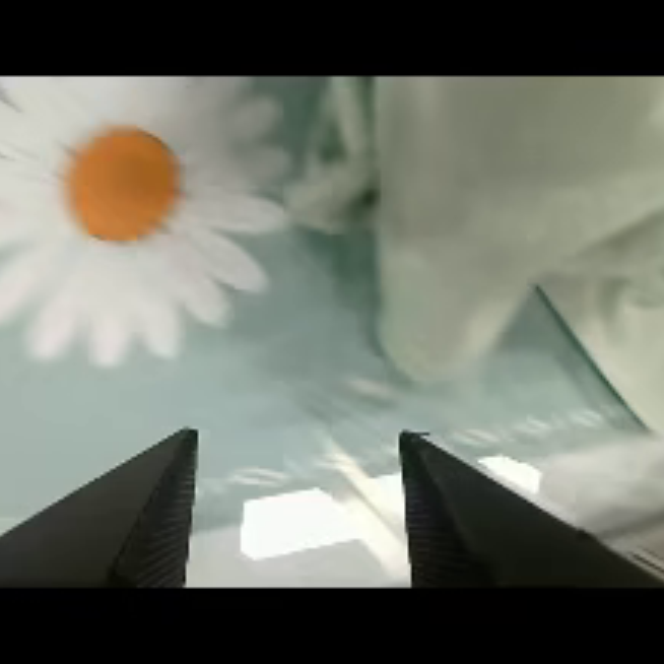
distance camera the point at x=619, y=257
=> 35.7 cm
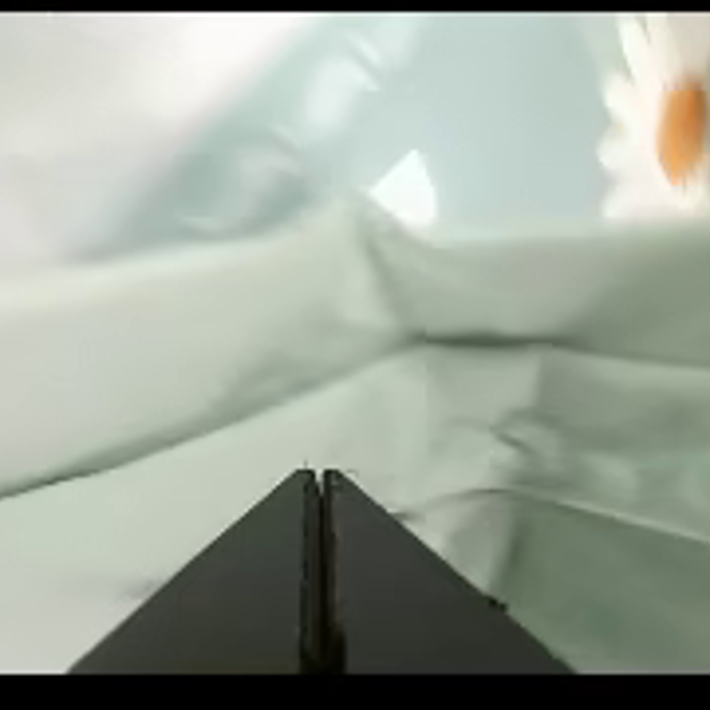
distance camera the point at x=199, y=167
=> 23.8 cm
